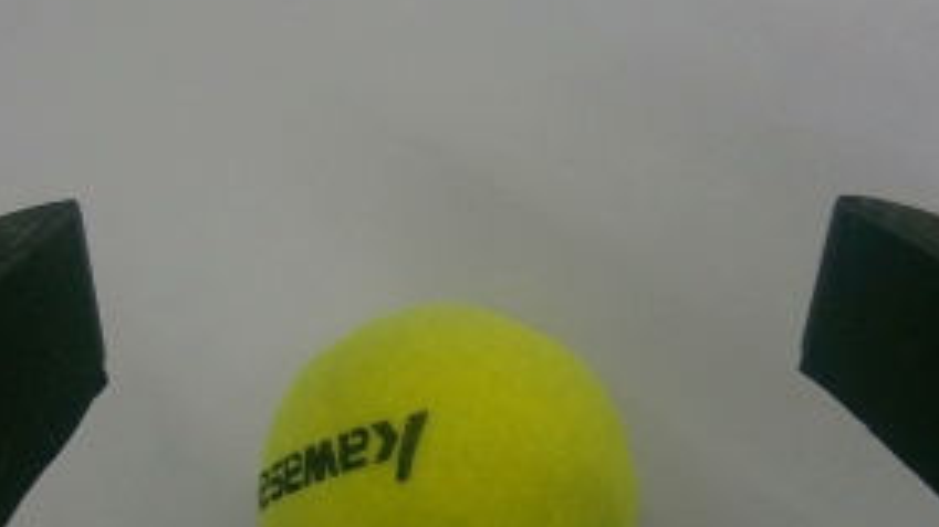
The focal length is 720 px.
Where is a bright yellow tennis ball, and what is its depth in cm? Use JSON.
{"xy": [446, 478], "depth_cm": 10.2}
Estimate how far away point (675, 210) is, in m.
0.179
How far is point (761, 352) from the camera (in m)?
0.162
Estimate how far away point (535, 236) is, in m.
0.183
